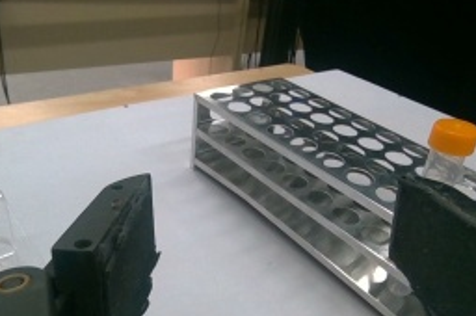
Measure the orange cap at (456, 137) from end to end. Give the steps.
Physical span ≈ 1.9 cm
Edges: (432, 129), (474, 143)
Span in the image = √((474 − 432)² + (143 − 129)²) = 44 px
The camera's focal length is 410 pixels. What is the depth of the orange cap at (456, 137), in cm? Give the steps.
Depth = focal length × physical span / span in the image = 410 × 1.9 / 44 = 17.7 cm
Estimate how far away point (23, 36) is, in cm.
137.8
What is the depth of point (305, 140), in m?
0.285
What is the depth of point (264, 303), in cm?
25.3
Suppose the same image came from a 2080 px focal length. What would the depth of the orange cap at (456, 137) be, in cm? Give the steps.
Depth = focal length × physical span / span in the image = 2080 × 1.9 / 44 = 89.8 cm
